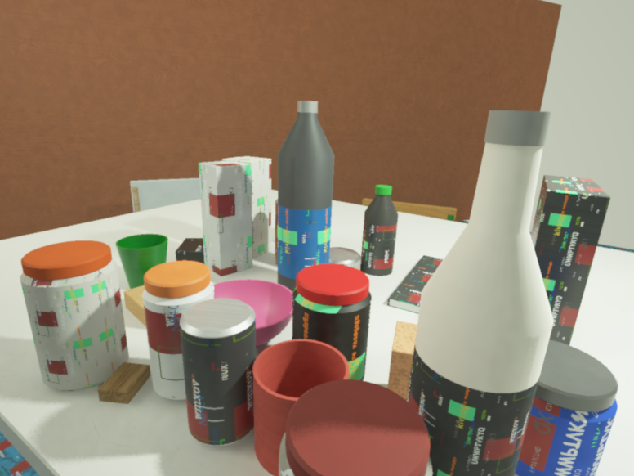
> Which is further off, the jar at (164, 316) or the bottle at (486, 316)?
the jar
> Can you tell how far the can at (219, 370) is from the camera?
about 32cm
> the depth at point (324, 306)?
about 39cm
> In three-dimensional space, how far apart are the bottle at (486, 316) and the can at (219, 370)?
about 22cm
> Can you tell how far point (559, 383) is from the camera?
about 31cm
